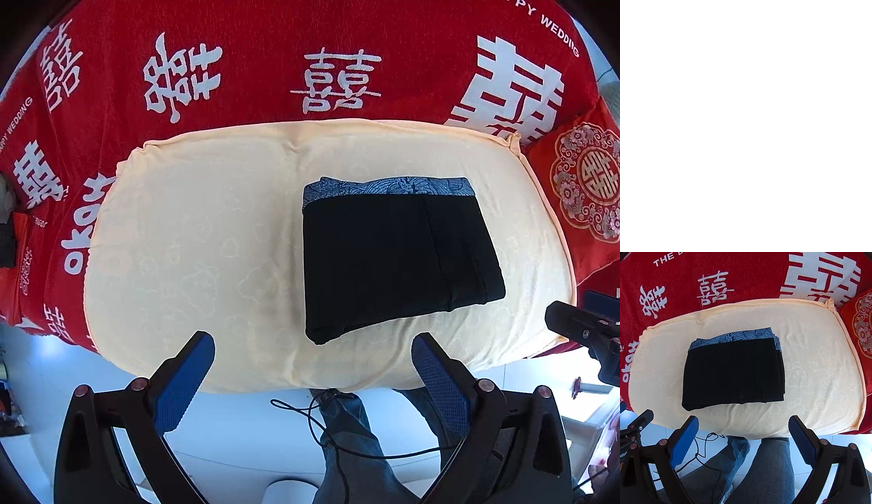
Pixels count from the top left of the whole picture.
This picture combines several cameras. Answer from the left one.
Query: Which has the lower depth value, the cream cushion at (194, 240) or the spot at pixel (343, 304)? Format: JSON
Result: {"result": "spot at pixel (343, 304)"}
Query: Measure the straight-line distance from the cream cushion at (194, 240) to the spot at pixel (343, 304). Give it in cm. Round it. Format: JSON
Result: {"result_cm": 28}
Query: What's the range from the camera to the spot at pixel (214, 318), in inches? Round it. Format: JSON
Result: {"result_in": 14}
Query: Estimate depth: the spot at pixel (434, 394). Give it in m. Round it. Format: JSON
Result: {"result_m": 0.08}
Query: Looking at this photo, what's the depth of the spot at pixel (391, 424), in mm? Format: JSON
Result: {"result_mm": 722}
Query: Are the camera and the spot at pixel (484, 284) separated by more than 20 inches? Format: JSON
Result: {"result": false}
